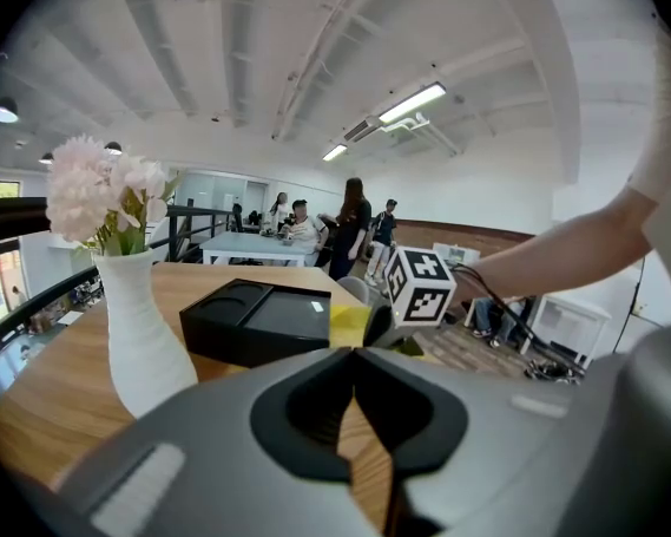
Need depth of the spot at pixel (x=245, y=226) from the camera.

3.90 m

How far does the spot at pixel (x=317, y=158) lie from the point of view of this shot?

5.41 m

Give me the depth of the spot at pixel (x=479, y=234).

2.51 m

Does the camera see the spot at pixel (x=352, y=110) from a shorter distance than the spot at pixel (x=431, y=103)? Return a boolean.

false

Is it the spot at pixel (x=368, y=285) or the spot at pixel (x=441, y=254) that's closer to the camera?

the spot at pixel (x=441, y=254)

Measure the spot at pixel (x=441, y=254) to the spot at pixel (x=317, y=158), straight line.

5.05 m

